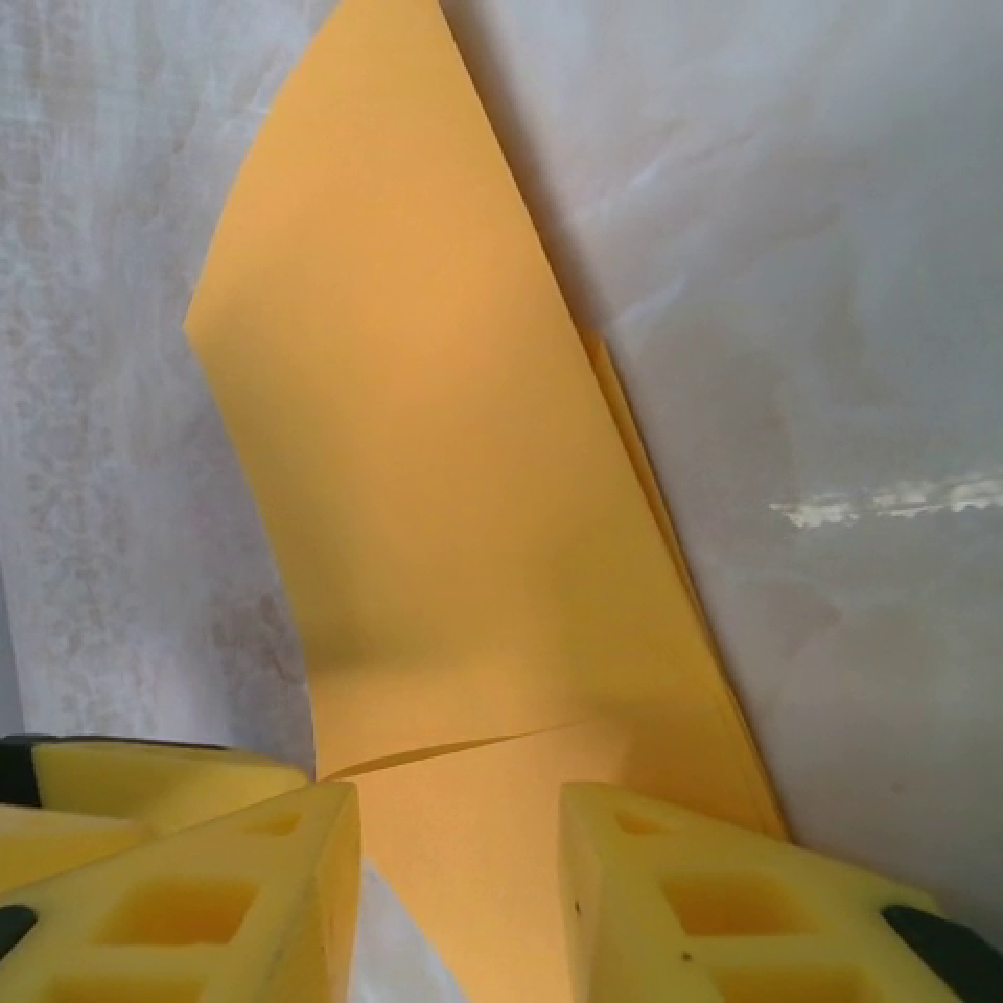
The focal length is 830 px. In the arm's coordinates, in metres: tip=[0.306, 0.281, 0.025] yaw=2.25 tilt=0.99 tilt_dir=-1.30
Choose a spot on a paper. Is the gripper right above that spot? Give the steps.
Paper: at (487, 590)
Going straight down, the gripper lands at: (586, 776)
Gap right in the picture ≈ -0.019 m
Gap up in the picture ≈ 0.021 m
Picture right, in the arm's axes = (cos(yaw), sin(yaw)) = (cos(2.25), sin(2.25)) = (-0.628, 0.778)
Picture up, in the arm's axes = (-sin(yaw), cos(yaw)) = (-0.778, -0.628)
Move = gap right × picture right + gap up × picture up = -0.019 × (-0.628, 0.778) + 0.021 × (-0.778, -0.628) = (-0.004, -0.028) m
Goal = tip + move = (0.306, 0.281) + (-0.004, -0.028) = (0.302, 0.253) m
Distance to move = √((-0.004)² + (-0.028)²) = 0.028 m
Lined up (within 0.02 m)? 0.028 ≥ 0.02, so no
